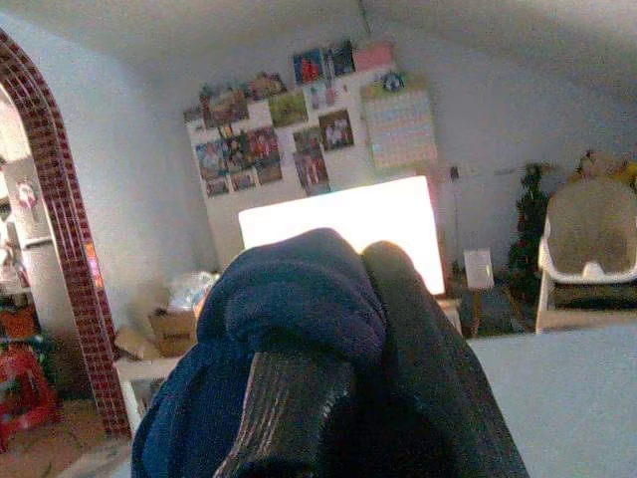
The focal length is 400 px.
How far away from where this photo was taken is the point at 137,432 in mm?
100

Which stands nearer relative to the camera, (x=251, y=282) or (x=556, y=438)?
(x=251, y=282)

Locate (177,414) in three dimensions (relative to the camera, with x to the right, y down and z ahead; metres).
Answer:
(-0.028, 0.036, 0.080)

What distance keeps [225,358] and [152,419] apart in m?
0.035

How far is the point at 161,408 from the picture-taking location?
0.086m

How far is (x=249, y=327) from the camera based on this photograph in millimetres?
65

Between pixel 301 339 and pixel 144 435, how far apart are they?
0.063 meters

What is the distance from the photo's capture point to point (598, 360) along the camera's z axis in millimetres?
547

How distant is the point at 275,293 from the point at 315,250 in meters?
0.012

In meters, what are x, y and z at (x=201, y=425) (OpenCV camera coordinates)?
(-0.022, 0.036, 0.076)

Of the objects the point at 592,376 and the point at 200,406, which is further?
the point at 592,376

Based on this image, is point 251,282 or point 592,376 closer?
point 251,282

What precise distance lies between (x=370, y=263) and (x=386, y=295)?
0.43 inches

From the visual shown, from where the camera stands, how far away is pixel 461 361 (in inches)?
2.60

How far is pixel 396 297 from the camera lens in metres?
0.072

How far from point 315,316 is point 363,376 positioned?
0.012 m

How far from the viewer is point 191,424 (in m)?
0.078

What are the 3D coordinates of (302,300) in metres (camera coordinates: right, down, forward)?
(-0.002, 0.010, 0.063)

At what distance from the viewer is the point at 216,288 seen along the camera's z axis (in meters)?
0.075

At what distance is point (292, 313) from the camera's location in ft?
0.201

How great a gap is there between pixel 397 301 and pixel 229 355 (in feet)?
0.106
